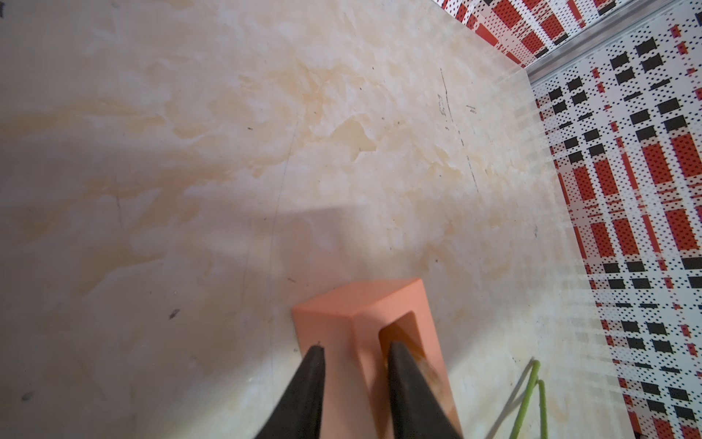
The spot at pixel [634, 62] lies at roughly 46 centimeters from the camera.
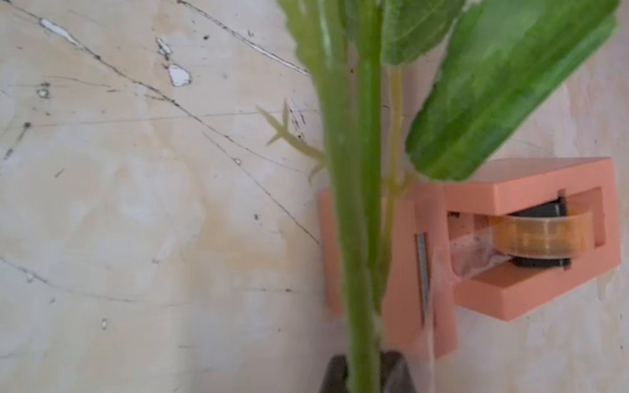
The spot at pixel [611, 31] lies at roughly 6 centimeters from the camera.
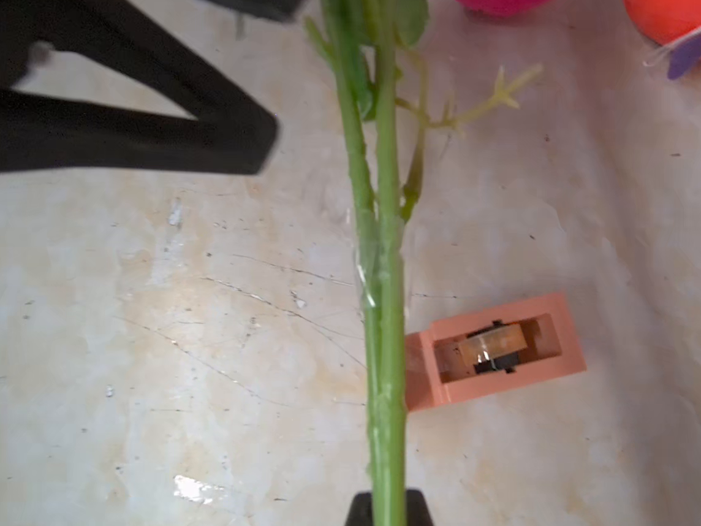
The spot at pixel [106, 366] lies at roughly 31 centimeters from the camera.
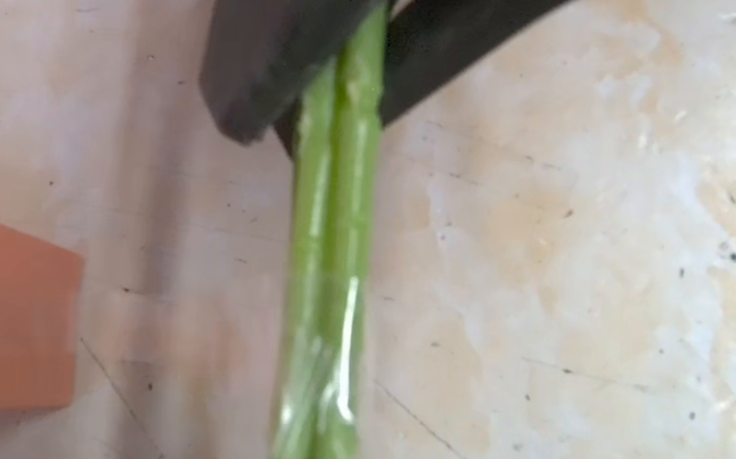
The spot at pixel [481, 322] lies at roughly 17 centimeters from the camera.
